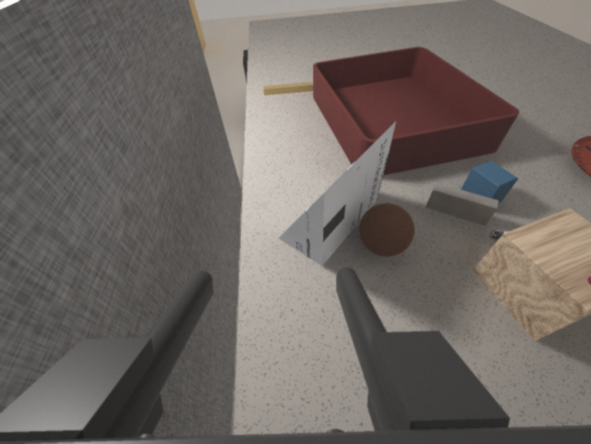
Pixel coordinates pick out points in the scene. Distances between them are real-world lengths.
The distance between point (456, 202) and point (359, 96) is 36.0 centimetres.
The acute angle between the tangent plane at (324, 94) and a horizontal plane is 90°.
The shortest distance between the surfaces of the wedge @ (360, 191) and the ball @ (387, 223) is 1.1 centimetres.
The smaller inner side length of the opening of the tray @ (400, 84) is 24.8 centimetres.
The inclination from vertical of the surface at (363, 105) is 90°.
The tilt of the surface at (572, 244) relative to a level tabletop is 0°.
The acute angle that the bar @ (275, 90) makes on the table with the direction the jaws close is 3°.
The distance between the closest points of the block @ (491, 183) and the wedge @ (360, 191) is 12.7 centimetres.
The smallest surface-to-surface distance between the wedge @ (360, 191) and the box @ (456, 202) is 7.0 centimetres.
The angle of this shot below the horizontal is 50°.
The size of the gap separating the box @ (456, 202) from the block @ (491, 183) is 1.2 centimetres.
